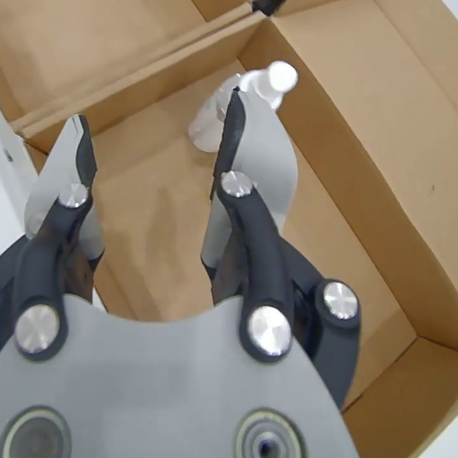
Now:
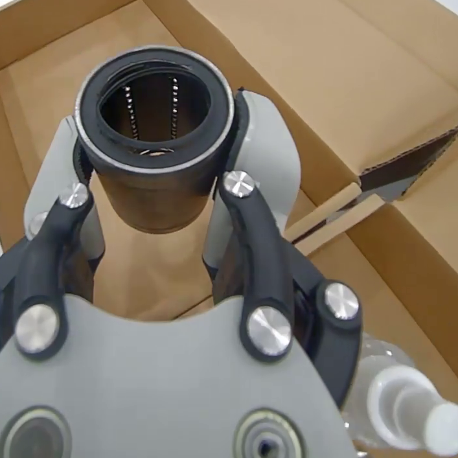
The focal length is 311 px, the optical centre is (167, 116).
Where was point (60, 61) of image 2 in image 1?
out of view
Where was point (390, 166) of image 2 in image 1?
out of view
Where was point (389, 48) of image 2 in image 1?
out of view
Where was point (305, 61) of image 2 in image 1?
out of view
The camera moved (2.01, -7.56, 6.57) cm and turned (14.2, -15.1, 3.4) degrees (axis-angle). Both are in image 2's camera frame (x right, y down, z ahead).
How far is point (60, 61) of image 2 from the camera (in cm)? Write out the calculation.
Match in image 1: out of view, so can't triangulate
Depth by eye ~ 35.6 cm
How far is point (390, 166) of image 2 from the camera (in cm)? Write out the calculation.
Match in image 1: out of view, so can't triangulate
Depth by eye ~ 17.5 cm
